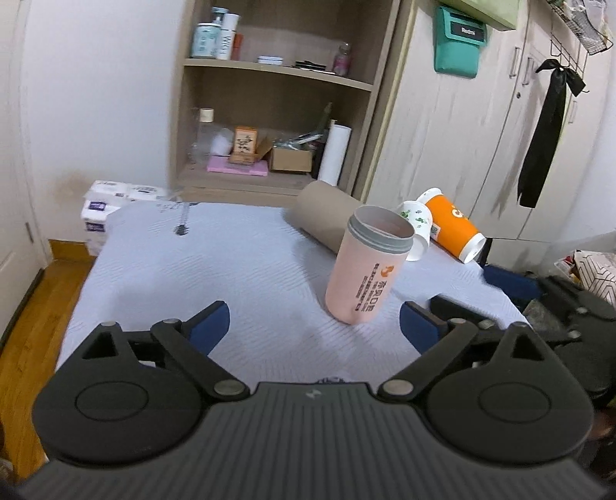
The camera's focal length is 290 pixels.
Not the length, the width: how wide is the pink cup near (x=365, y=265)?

About 5.8 cm.

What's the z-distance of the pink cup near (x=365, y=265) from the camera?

I'd say 24.3 cm.

